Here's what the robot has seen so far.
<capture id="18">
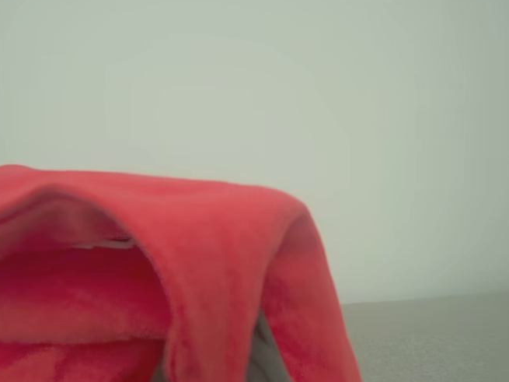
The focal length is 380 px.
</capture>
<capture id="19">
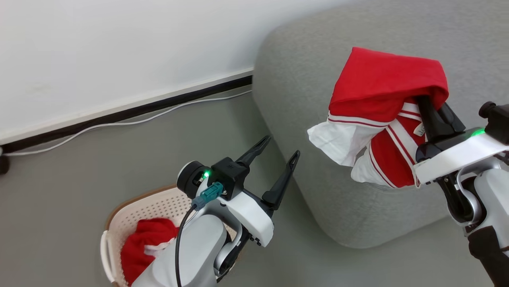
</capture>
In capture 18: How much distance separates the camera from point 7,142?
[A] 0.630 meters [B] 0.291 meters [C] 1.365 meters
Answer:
A
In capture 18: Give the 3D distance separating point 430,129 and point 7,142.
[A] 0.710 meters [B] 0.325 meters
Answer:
A
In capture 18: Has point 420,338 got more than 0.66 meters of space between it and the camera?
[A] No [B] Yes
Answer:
A
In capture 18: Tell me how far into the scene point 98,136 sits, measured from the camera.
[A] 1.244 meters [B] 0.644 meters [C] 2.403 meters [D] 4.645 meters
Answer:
B
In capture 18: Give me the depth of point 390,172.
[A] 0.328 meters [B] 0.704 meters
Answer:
B
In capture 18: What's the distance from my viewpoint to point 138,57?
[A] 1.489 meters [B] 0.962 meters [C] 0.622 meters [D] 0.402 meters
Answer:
C
